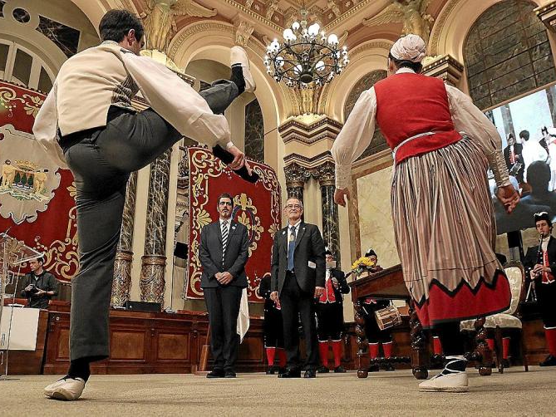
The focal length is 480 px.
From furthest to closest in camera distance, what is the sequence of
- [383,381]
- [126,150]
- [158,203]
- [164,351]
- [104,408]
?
[158,203] > [164,351] > [383,381] > [126,150] > [104,408]

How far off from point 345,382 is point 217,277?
1657mm

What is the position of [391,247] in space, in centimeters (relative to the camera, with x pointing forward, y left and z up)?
(803, -190, -65)

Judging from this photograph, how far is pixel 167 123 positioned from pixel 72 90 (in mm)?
350

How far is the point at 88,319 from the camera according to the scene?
159 centimetres

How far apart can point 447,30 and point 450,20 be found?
0.57 ft

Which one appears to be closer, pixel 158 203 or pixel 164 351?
pixel 164 351

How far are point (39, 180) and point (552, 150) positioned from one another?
6.88 metres

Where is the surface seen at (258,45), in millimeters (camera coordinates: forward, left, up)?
(9437, 379, 3234)

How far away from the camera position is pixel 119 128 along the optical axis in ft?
5.36

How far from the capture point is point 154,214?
23.7 feet

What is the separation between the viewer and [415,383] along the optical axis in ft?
7.96

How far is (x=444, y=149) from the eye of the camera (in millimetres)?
1962

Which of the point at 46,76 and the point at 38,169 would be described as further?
the point at 46,76

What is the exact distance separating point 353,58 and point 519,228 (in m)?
4.70

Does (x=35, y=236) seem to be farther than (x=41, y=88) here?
No

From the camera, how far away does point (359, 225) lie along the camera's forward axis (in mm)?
8704

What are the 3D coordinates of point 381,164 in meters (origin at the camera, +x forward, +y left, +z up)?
(8.63, -1.87, 0.80)

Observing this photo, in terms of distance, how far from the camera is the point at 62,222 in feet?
21.2

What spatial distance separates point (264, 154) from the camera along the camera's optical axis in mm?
9797

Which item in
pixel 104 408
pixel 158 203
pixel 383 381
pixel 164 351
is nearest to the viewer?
pixel 104 408

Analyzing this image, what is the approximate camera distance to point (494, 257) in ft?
5.97

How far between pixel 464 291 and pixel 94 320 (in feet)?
4.35
